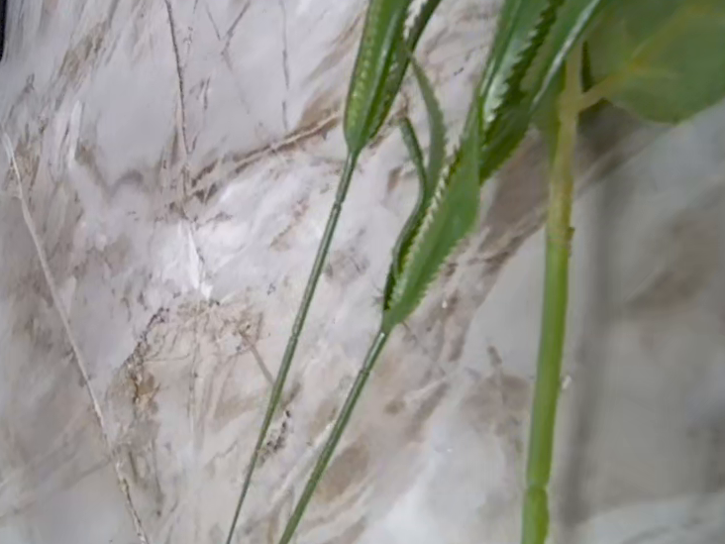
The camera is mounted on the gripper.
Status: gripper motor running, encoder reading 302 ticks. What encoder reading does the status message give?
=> 302 ticks
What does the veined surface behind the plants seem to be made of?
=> Marble or marble-look stone
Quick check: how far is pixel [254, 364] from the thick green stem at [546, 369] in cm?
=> approximately 11.1 cm
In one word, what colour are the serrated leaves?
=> Green
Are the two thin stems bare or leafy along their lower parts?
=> The lower parts of the two thin stems are bare.
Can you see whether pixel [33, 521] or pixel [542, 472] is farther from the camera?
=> pixel [33, 521]
